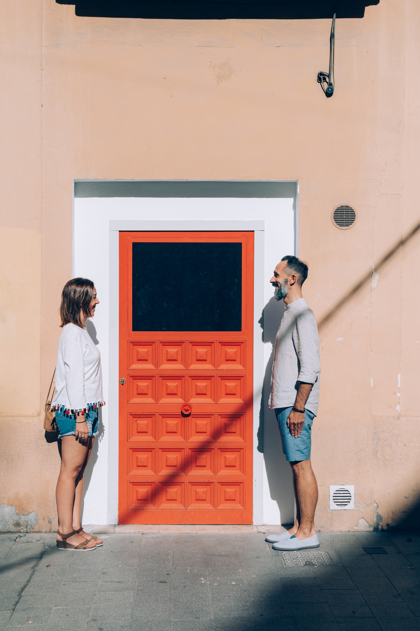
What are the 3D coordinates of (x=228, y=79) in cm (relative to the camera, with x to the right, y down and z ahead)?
(15, -187, 421)

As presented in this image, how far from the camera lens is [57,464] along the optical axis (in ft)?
13.8

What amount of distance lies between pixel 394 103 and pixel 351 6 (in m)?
0.85

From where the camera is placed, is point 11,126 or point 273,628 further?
point 11,126

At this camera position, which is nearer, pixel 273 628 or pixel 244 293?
pixel 273 628

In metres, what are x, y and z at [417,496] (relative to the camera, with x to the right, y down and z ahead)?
(1.69, 1.47, 4.30)

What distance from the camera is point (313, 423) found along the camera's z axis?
4.25 metres

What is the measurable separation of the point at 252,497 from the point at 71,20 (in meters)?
4.13

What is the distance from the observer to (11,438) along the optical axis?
4.21m

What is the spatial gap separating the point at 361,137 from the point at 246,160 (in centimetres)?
94

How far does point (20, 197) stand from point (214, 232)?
158cm

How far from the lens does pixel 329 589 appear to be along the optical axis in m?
3.44

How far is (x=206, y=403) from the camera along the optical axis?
4422 mm

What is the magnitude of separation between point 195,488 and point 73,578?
1.25 m

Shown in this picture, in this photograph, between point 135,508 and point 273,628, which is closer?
point 273,628

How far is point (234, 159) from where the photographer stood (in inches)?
166

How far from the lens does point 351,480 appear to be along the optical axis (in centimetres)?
429

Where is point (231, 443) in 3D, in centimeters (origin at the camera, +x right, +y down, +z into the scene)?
(18, 107, 444)

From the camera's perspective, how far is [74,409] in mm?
3688

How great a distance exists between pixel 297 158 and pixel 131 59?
1.53 meters

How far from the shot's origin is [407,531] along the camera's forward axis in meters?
4.31
